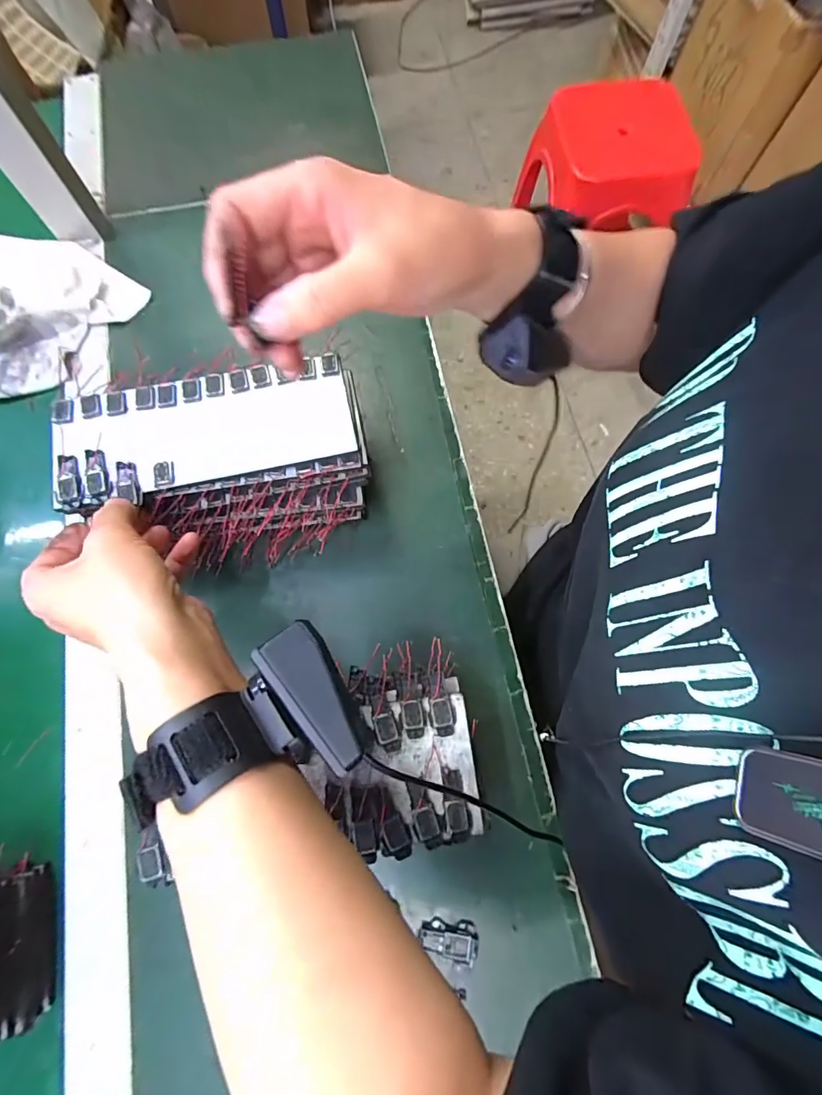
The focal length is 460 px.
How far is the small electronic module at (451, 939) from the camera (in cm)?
30.5
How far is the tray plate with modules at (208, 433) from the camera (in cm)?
31.8
